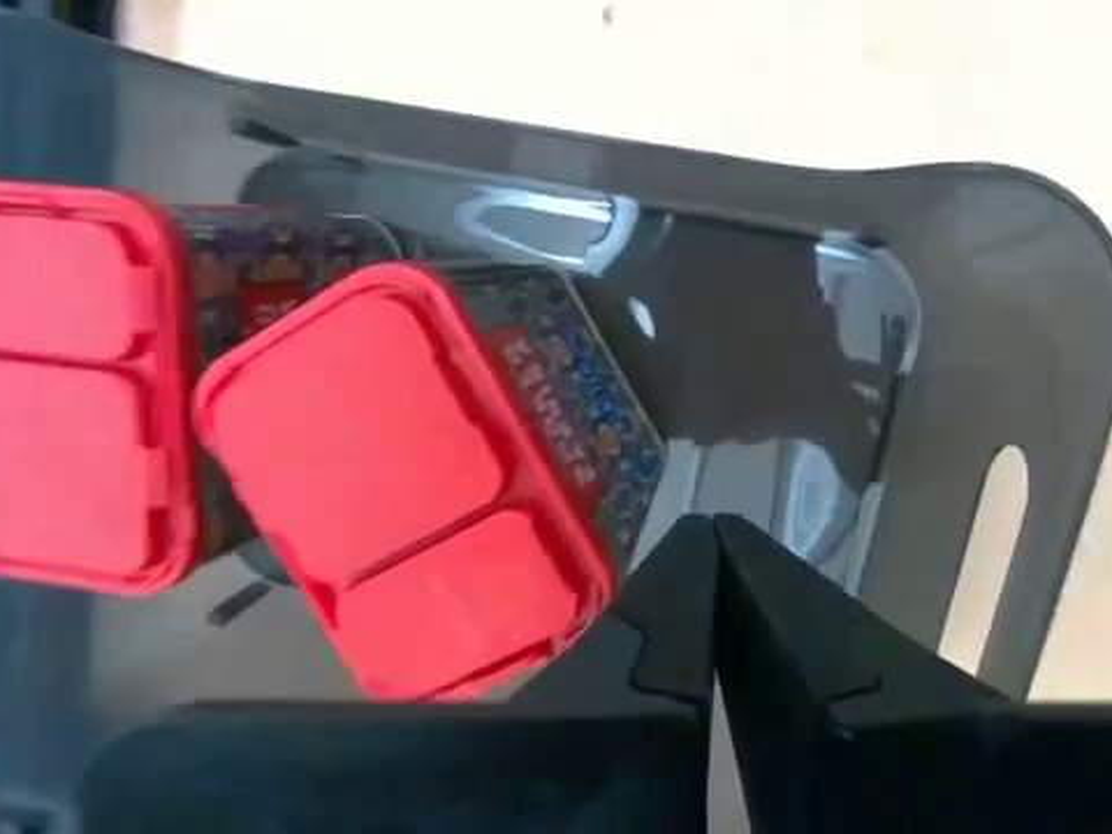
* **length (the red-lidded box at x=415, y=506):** 6.2 cm
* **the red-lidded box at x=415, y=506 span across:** 4.2 cm
